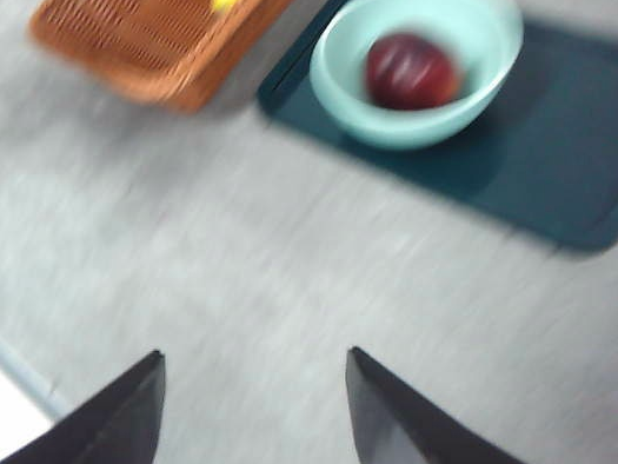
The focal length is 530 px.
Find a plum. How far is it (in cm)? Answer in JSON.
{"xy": [412, 75], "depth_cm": 32.4}
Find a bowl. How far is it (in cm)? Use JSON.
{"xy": [457, 10], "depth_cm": 35.0}
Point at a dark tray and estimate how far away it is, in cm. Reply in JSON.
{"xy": [535, 164], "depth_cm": 33.1}
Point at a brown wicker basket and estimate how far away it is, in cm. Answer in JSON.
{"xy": [121, 17], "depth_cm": 50.5}
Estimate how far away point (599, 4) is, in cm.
37.2
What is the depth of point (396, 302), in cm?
32.1
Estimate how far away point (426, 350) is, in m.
0.304
